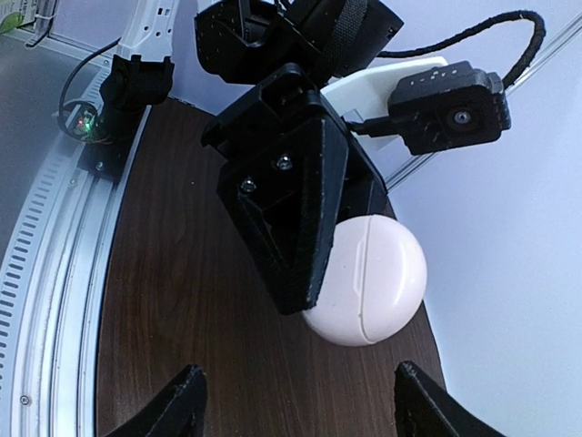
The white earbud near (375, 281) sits 4.2 cm from the gripper's fingertips.
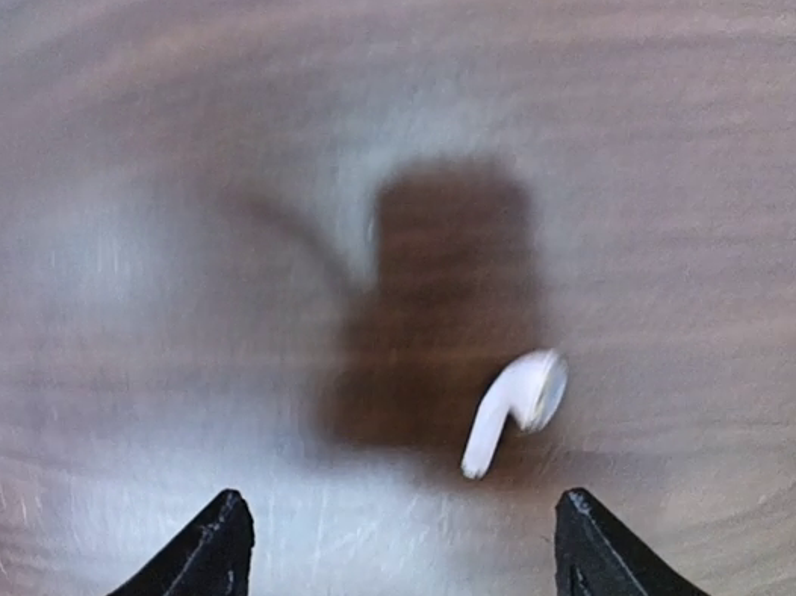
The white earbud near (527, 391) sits 4.2 cm from the gripper's fingertips.
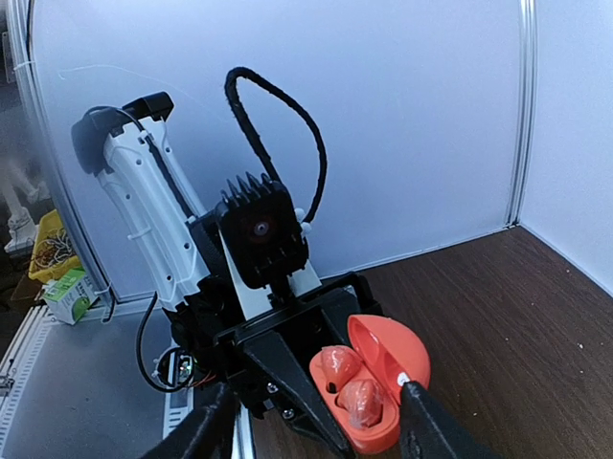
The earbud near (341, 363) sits 2.5 cm from the gripper's fingertips.
